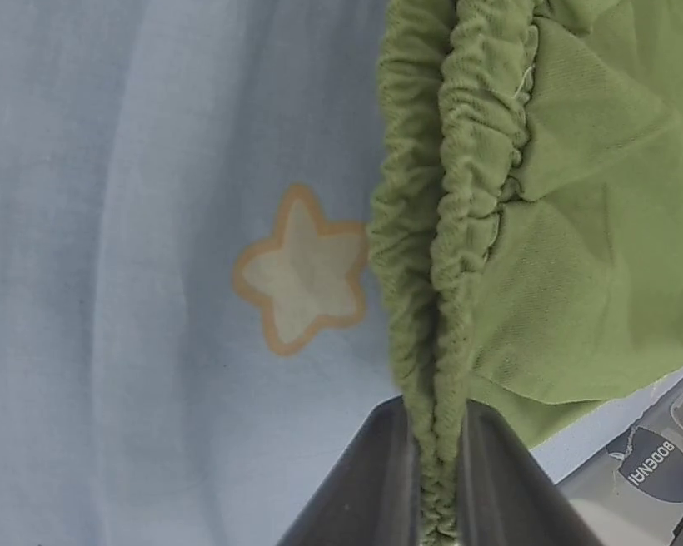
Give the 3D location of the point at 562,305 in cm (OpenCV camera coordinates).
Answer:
(6.1, 1.1, 11.2)

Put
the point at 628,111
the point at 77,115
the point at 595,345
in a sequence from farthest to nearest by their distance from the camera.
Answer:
the point at 595,345 > the point at 628,111 > the point at 77,115

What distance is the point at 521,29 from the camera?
72 mm

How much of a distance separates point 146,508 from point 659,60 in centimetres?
22.4

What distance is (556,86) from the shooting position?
8.0cm

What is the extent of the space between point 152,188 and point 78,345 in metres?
0.033

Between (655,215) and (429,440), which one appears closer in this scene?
(429,440)

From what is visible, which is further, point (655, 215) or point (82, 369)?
point (655, 215)

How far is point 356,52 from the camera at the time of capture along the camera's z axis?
86 mm

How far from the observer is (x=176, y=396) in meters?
0.093

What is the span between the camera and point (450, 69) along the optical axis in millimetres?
72

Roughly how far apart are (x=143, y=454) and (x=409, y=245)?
7.5 cm

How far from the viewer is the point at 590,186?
0.107 metres

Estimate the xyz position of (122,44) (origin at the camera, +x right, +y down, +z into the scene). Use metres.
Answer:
(-0.039, -0.036, 0.064)

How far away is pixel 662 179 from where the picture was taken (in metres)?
0.119

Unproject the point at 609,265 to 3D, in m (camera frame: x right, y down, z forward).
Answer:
(0.080, 0.000, 0.115)

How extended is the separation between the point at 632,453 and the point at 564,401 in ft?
0.654

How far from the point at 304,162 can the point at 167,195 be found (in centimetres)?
2.9

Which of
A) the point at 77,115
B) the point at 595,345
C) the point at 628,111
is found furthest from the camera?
the point at 595,345

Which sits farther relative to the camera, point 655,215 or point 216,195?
point 655,215

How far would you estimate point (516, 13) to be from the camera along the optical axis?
0.228 ft

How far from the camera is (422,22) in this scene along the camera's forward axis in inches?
2.76

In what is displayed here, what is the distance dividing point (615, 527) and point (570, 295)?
0.652ft
